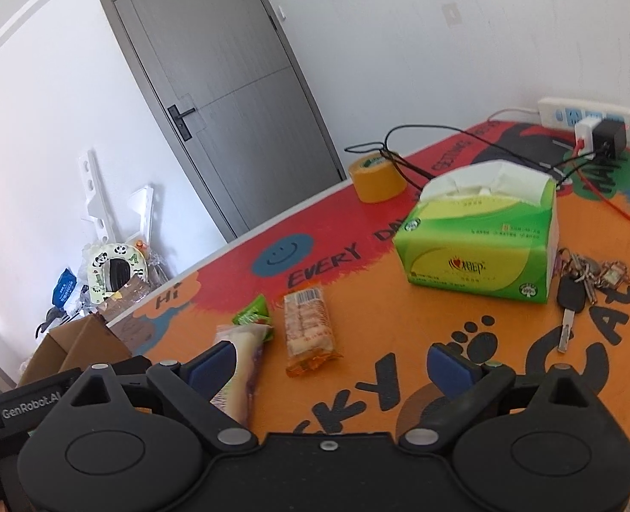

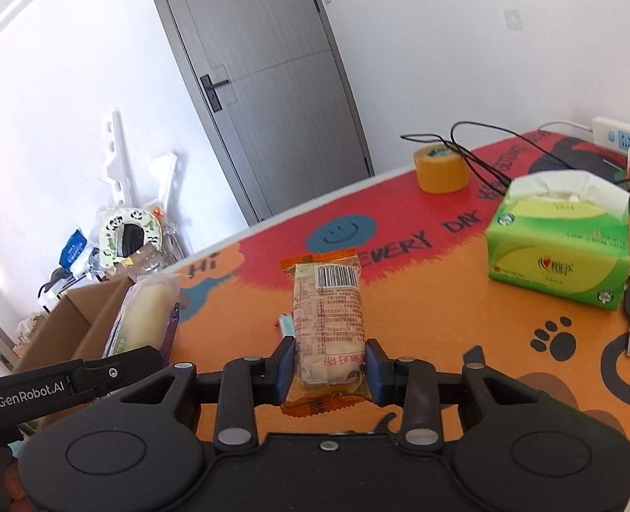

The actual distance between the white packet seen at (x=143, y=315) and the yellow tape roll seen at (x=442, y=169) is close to 39.8 cm.
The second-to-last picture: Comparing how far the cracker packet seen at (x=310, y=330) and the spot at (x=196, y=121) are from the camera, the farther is the spot at (x=196, y=121).
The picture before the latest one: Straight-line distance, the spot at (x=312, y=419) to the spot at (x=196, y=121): 183.0 cm.
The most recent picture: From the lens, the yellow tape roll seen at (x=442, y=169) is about 40.8 cm away.
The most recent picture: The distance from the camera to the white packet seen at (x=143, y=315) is 18.0 cm.
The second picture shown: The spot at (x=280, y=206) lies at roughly 201.8 cm from the camera.
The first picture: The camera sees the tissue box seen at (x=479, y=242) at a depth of 21.1 cm.
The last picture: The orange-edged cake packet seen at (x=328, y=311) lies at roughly 13.8 cm from the camera.
